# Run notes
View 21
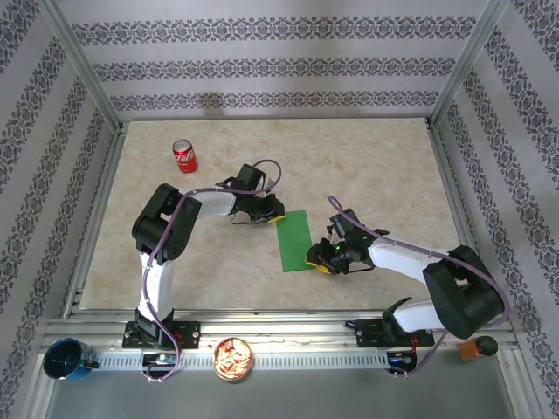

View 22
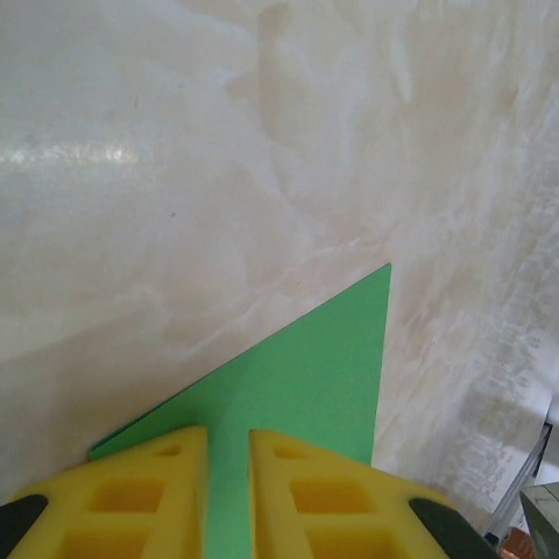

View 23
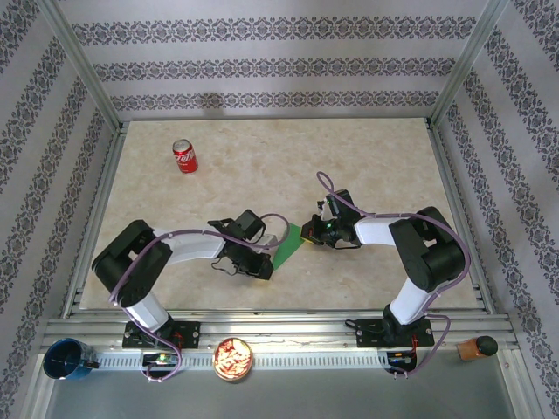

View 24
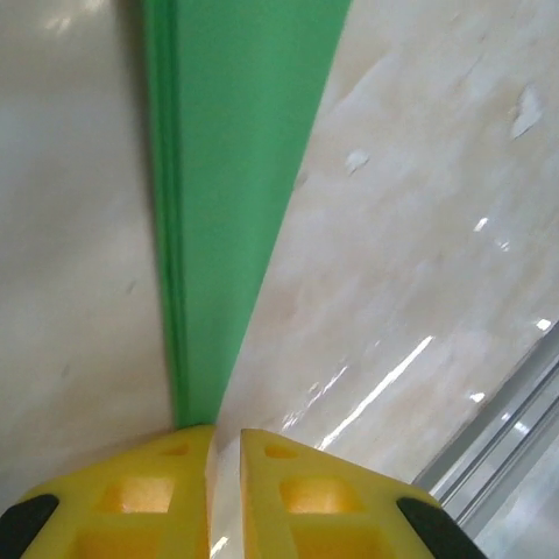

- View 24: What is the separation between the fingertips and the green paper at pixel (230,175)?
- 6 centimeters
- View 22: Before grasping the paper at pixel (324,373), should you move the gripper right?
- yes
